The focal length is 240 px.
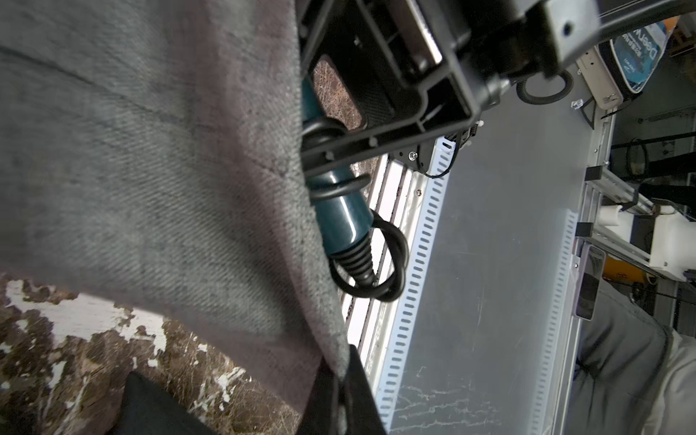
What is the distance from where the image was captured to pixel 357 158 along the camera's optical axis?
0.087 metres

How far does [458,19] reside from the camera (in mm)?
74

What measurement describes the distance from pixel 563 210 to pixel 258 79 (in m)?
0.680

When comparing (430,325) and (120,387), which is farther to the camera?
(430,325)

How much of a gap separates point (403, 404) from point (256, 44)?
45.9 centimetres

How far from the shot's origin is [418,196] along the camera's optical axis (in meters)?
0.390

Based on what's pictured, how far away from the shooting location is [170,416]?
22.2 cm

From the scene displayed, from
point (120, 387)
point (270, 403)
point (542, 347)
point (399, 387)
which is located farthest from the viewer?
point (542, 347)

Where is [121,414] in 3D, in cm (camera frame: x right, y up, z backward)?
(-19.8, -16.1, -20.6)

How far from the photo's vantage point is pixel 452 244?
1.372ft

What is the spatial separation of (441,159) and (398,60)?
35.8cm

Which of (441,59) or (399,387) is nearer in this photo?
(441,59)

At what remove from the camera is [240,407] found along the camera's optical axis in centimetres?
28.9

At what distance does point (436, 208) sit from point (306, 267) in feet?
1.191

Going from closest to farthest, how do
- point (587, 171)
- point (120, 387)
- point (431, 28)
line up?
1. point (431, 28)
2. point (120, 387)
3. point (587, 171)

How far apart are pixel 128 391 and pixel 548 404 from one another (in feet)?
2.369

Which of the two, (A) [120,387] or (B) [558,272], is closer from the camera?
(A) [120,387]

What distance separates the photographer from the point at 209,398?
276 millimetres

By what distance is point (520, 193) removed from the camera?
487mm

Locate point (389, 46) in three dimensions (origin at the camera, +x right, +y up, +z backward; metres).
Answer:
(0.013, 0.050, -0.077)

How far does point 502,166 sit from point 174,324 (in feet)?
1.825

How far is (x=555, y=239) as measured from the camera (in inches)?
20.98

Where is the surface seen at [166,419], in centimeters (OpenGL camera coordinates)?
(-16.7, -17.4, -21.8)
